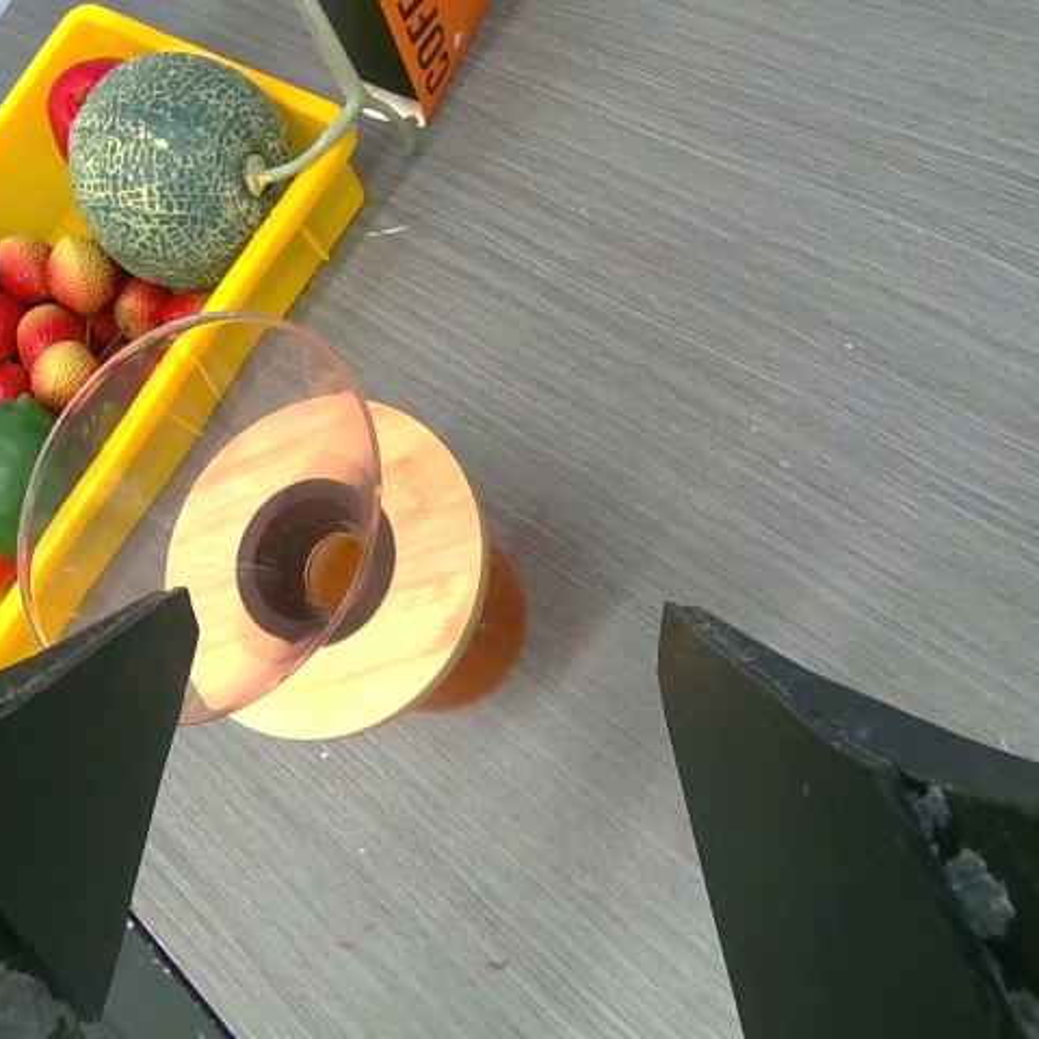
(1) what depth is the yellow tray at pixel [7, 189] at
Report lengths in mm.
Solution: 547 millimeters
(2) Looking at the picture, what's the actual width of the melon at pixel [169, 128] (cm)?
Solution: 10.2 centimeters
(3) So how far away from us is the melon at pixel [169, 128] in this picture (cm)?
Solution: 40.4 centimeters
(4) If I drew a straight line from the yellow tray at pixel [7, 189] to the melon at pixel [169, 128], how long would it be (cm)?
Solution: 20.9 centimeters
